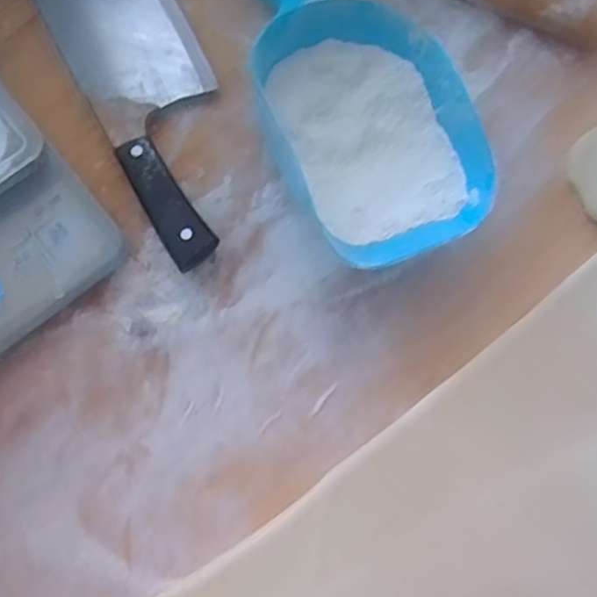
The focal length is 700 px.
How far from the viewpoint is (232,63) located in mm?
493

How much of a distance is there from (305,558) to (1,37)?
411mm

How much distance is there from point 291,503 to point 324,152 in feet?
0.733

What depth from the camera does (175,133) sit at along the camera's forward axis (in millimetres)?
474

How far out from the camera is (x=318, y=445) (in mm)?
438

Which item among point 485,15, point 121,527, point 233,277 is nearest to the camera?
point 121,527

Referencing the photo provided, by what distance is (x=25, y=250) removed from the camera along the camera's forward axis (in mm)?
427

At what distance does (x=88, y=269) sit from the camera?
433mm

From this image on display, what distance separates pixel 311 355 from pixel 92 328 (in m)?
0.140

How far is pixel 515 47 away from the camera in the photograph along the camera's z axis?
50.8cm

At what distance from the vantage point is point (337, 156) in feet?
1.503

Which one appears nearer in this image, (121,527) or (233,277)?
(121,527)

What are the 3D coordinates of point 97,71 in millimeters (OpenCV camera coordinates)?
(-142, -159, 481)

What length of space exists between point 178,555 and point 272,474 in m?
0.072

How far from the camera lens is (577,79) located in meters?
0.504

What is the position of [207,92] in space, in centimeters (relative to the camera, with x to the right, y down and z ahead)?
(-6.3, -14.4, 48.1)

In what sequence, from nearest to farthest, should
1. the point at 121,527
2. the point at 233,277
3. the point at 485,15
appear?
the point at 121,527, the point at 233,277, the point at 485,15

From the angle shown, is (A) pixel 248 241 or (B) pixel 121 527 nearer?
(B) pixel 121 527

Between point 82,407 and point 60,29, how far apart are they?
0.889 feet

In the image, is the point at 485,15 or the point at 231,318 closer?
the point at 231,318

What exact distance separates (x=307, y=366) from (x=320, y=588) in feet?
0.424

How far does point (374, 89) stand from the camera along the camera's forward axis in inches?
18.59

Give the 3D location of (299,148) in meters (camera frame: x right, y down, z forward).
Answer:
(0.001, -0.099, 0.458)
